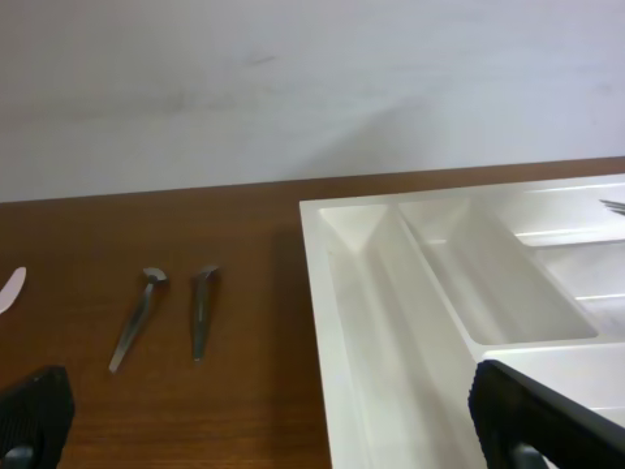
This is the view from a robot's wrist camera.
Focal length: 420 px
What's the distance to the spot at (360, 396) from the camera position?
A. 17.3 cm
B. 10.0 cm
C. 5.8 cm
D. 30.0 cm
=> D
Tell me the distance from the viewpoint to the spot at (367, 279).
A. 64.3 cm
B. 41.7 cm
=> B
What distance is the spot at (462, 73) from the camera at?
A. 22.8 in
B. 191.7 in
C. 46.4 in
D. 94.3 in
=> A
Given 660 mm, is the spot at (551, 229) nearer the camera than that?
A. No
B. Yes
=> B
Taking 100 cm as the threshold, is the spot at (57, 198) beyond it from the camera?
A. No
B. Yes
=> A
